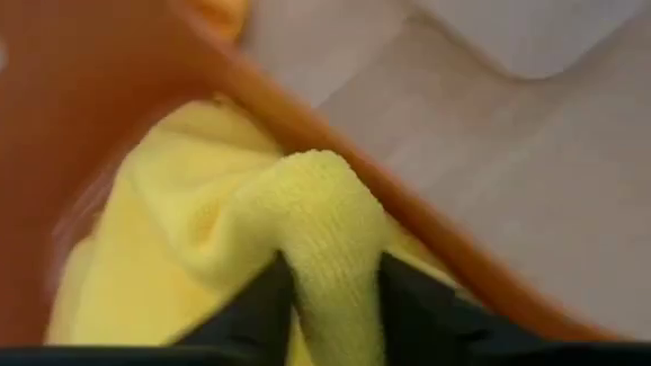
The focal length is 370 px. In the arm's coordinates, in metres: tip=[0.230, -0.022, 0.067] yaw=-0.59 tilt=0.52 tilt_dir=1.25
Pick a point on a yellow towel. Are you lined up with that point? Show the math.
Yellow towel: pixel (327, 214)
Spot straight below the gripper: (329, 270)
Offset right in the picture: about 0.001 m
Offset up in the picture: about 0.014 m
Picture right, in the arm's axes = (cos(yaw), sin(yaw)) = (cos(-0.59), sin(-0.59)) = (0.831, -0.556)
Picture up, in the arm's axes = (-sin(yaw), cos(yaw)) = (0.556, 0.831)
Move = offset right * picture right + offset up * picture up = 0.001 * (0.831, -0.556) + 0.014 * (0.556, 0.831) = (0.009, 0.011) m
New position = tip + move = (0.230, -0.022) + (0.009, 0.011) = (0.239, -0.011) m
Length of the move = sqrt(0.009^2 + 0.011^2) = 0.014 m
Lined up (within 0.02 m)? 0.014 < 0.02, so yes
